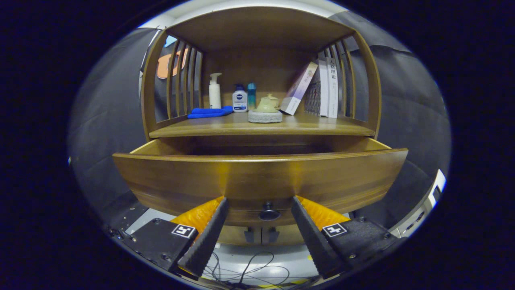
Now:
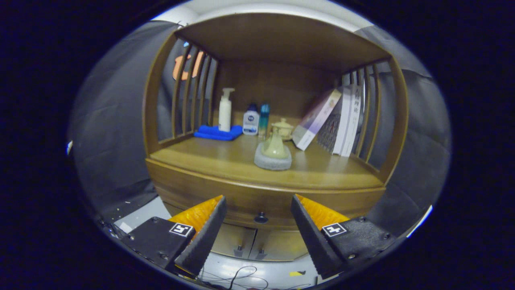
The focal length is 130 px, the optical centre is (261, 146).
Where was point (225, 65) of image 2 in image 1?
[209, 56]
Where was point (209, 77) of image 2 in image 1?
[196, 68]
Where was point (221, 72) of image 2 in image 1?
[206, 62]
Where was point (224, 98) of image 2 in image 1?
[213, 82]
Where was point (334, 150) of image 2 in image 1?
[321, 112]
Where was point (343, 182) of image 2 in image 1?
[334, 128]
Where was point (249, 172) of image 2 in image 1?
[246, 125]
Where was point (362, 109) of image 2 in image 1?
[339, 76]
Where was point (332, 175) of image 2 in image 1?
[322, 125]
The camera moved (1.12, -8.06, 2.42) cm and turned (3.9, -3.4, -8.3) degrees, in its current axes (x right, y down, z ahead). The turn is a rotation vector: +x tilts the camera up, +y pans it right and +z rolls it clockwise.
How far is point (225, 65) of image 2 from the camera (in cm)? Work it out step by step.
Same point in image 1: (209, 56)
Lens distortion: too large to triangulate
Depth ~ 44.6 cm
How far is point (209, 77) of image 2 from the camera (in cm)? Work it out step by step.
Same point in image 1: (196, 68)
Lens distortion: too large to triangulate
Depth ~ 44.7 cm
